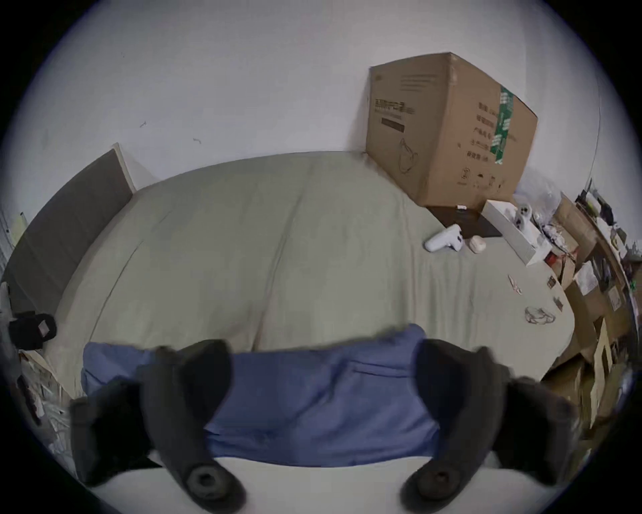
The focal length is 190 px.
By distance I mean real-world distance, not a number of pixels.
Prompt: Determine the distance from pixel x=300, y=209 to pixel x=370, y=244. Answer in a sentence.
Response: The distance is about 219mm.

Prompt: Checking: how far is pixel x=471, y=255 from my camera right now? Answer in a sentence.
Response: It's roughly 397mm from the lens.

Prompt: What's the spatial distance between pixel x=243, y=275 and pixel x=200, y=299? Answer in a sentence.
Response: I'd say 100mm.

Prompt: Of the two, pixel x=326, y=317 and pixel x=370, y=244, which one is farther back? Tell me briefly.
Response: pixel x=370, y=244

Prompt: Need depth of pixel x=200, y=299 from the camera. Answer in a sentence.
Response: It's about 314mm away.

Prompt: How far is pixel x=243, y=275 from where the picture was taken? Answer in a sentence.
Response: It's roughly 356mm from the lens.

